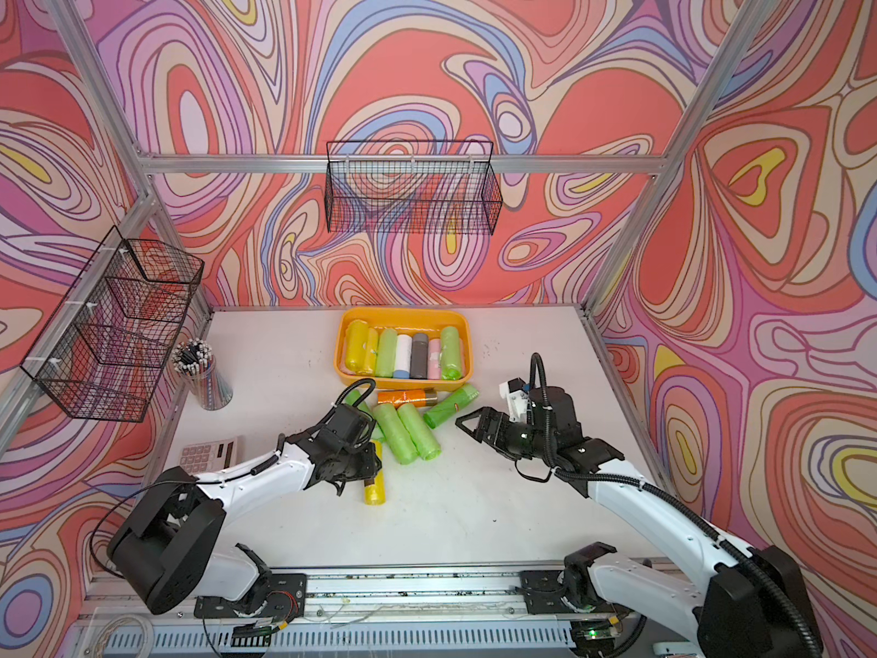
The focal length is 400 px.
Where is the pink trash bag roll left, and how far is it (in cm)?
(433, 345), 107.2 cm
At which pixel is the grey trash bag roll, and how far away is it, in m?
(420, 344), 1.089 m
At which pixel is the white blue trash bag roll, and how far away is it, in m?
(403, 367), 1.029 m
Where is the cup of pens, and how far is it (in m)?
(195, 363), 0.871 m
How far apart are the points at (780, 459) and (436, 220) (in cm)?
82.6
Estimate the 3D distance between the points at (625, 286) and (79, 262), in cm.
127.2
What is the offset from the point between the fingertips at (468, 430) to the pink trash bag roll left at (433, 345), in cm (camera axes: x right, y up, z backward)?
-3.9, 17.7, -24.4
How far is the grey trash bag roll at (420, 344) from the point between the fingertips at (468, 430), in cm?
32.6
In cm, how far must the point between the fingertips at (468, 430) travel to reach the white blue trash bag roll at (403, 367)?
26.4
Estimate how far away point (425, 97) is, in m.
0.839
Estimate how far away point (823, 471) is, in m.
0.607
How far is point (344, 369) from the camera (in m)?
1.006
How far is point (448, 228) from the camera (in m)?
1.070
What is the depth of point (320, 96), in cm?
83.1
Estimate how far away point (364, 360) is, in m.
1.026
